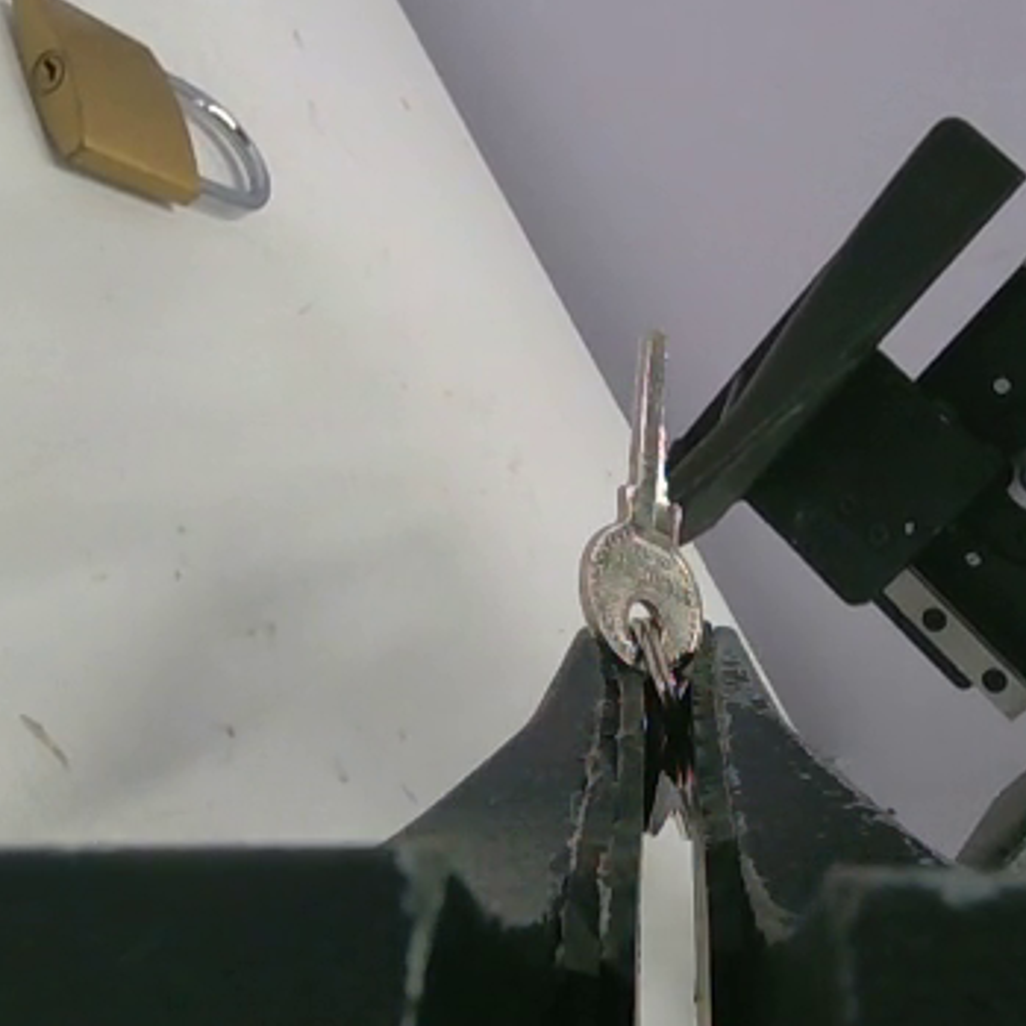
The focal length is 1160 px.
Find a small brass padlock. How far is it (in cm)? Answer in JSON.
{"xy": [113, 110], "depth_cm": 37.7}
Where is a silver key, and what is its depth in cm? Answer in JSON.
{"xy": [642, 595], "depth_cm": 12.6}
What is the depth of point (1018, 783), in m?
0.23
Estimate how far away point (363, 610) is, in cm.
39.8
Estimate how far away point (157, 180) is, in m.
0.39
